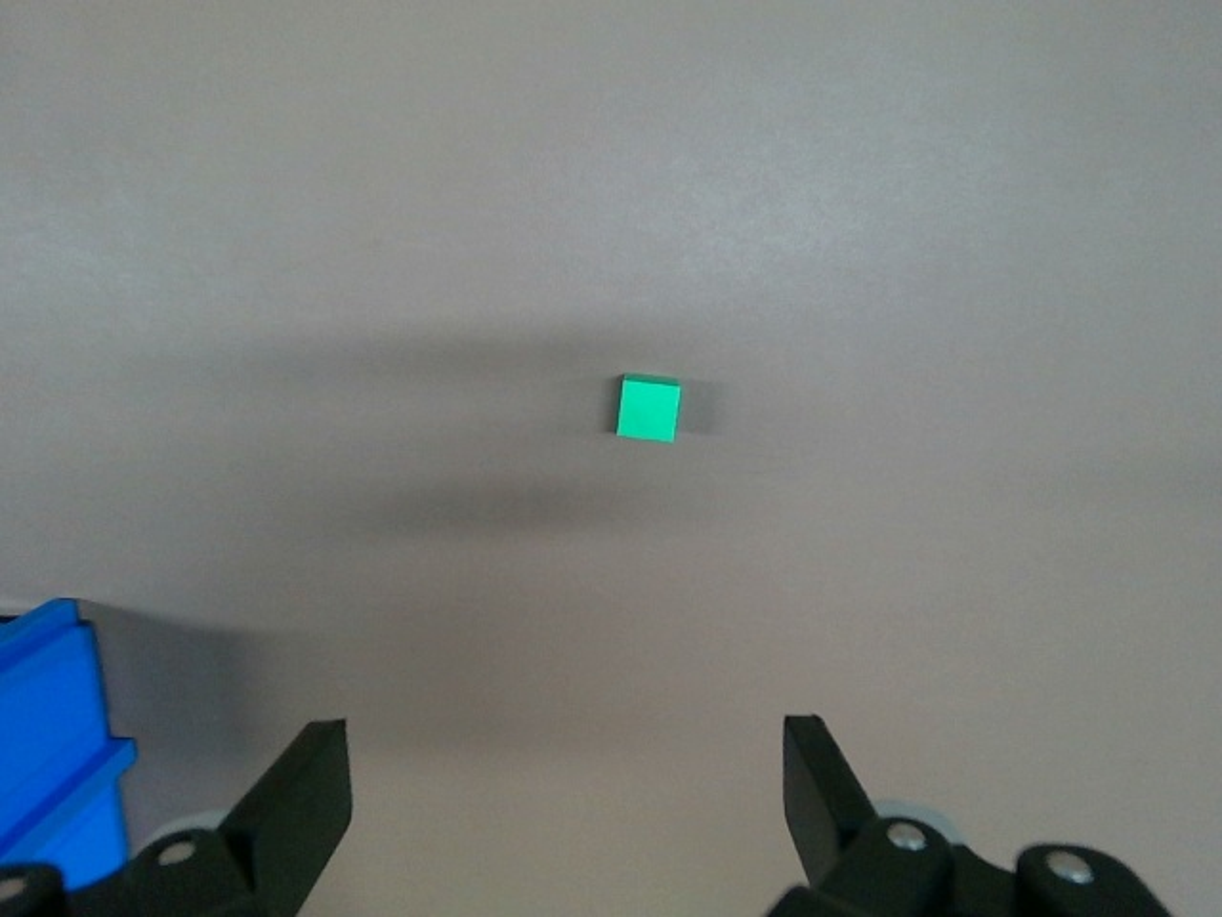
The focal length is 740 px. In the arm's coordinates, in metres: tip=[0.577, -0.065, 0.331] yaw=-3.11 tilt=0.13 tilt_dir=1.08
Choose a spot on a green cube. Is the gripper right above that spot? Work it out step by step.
Green cube: pixel (650, 407)
Going straight down, the gripper lands at: (626, 435)
Error right in the picture ≈ 0.016 m
Error up in the picture ≈ 0.024 m
Picture right, in the arm's axes = (cos(yaw), sin(yaw)) = (cos(-3.11), sin(-3.11)) = (-1.000, -0.032)
Picture up, in the arm's axes = (-sin(yaw), cos(yaw)) = (0.032, -1.000)
Move = error right × picture right + error up × picture up = 0.016 × (-1.000, -0.032) + 0.024 × (0.032, -1.000) = (-0.015, -0.025) m
New position = tip + move = (0.577, -0.065) + (-0.015, -0.025) = (0.562, -0.090) m
Distance to move = √((-0.015)² + (-0.025)²) = 0.029 m
Lined up (within 0.02 m)? 0.029 ≥ 0.02, so no
